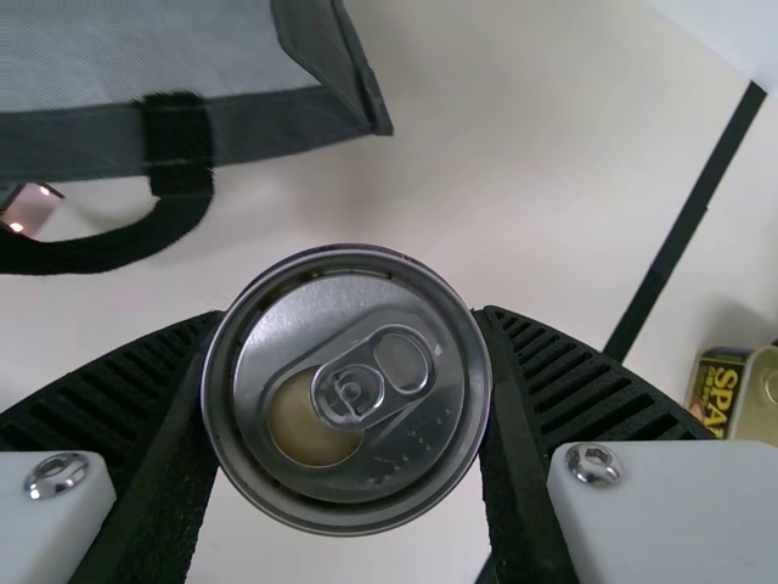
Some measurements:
the can located at 347,380 - width (inches)	2
camera depth of the can located at 347,380 (inches)	4
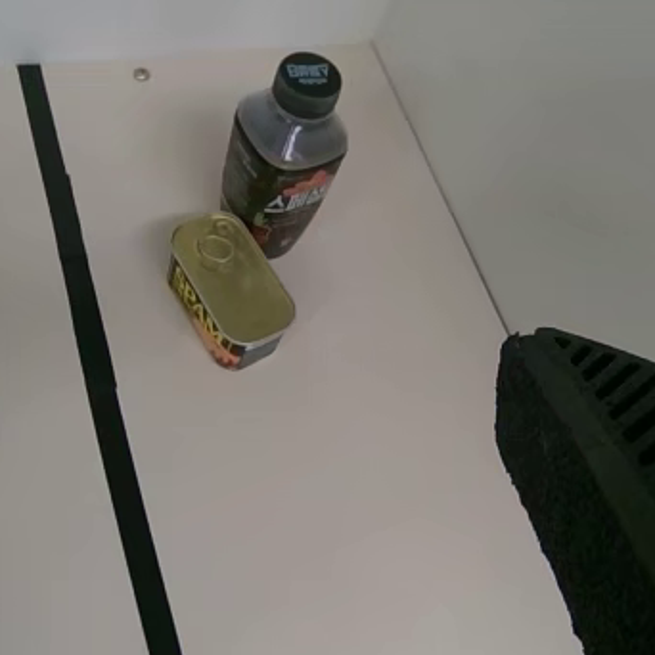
the bottle - width (inches)	3
camera depth of the can located at 232,295 (inches)	20
